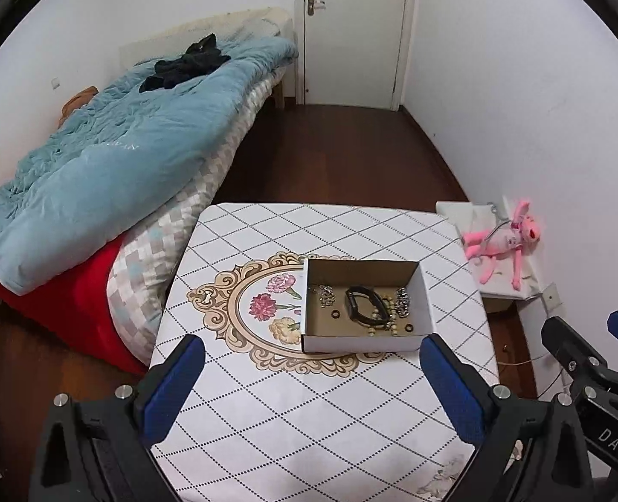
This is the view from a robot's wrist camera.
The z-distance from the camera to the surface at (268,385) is 32.8 centimetres.
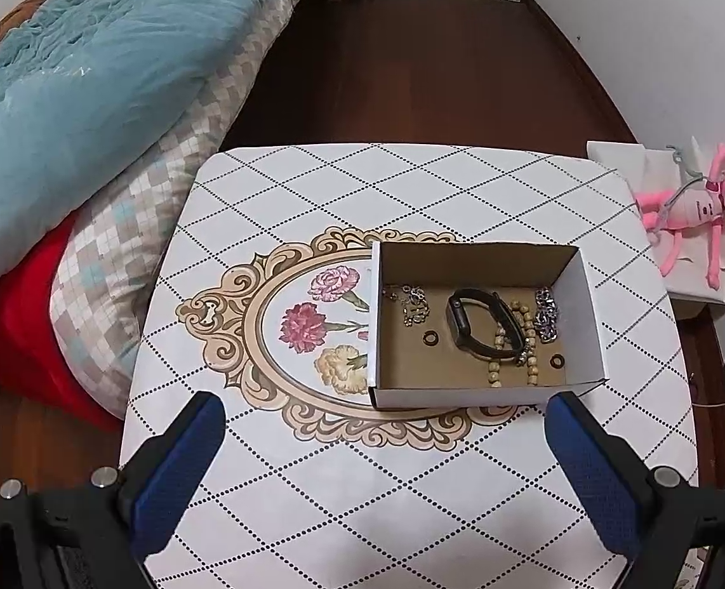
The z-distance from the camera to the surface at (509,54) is 134.3 centimetres.
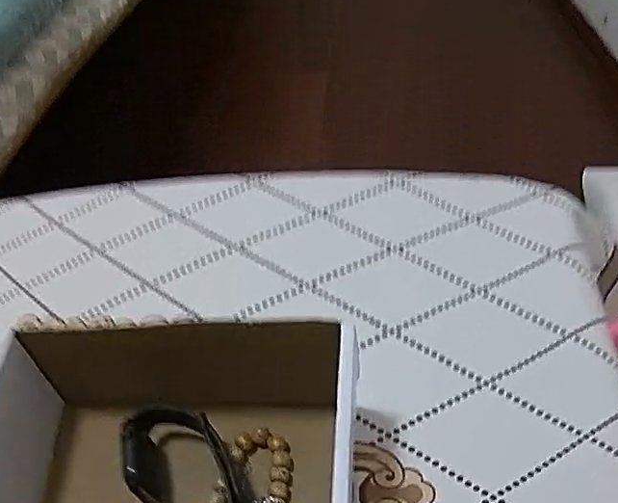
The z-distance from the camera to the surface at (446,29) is 165.9 centimetres.
